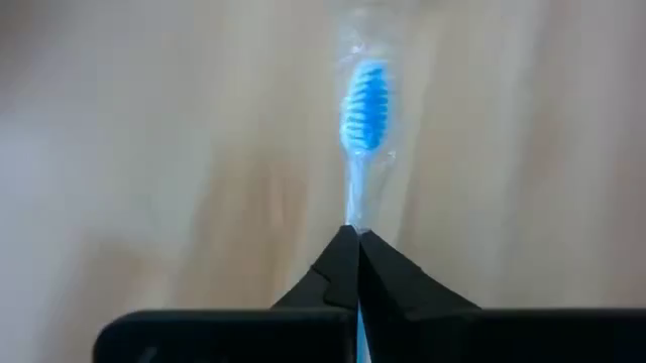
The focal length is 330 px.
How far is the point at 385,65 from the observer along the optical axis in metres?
0.155

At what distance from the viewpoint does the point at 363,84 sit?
151mm

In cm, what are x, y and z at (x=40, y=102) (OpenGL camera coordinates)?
(-12.5, 3.6, -14.2)

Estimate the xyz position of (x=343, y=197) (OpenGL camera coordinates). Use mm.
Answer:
(8, -6, -145)

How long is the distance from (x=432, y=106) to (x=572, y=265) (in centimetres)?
9.7

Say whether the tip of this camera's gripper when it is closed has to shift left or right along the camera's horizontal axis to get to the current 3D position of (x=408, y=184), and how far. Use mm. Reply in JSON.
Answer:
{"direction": "right", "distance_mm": 27}

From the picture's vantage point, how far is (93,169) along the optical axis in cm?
13.9

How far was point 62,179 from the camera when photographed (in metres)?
0.138

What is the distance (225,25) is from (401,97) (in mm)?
89

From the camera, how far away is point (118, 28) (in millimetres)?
149

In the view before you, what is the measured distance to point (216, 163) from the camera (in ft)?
0.469

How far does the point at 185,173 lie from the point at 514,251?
15.0 centimetres

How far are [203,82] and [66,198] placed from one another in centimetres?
7.6

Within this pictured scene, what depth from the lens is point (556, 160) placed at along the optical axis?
15.3 cm

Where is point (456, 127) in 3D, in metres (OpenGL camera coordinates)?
(0.061, 0.027, -0.153)

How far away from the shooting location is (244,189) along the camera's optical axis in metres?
0.142

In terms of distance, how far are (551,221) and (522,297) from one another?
38 millimetres

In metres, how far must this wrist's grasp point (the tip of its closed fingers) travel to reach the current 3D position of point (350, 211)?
0.035

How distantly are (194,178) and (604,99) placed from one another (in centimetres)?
20.0

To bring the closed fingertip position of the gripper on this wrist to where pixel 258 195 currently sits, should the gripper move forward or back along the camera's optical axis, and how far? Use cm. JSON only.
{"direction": "forward", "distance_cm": 3.3}

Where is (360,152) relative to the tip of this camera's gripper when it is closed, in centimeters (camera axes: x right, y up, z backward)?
(0.6, 3.3, -3.8)

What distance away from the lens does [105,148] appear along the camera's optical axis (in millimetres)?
141
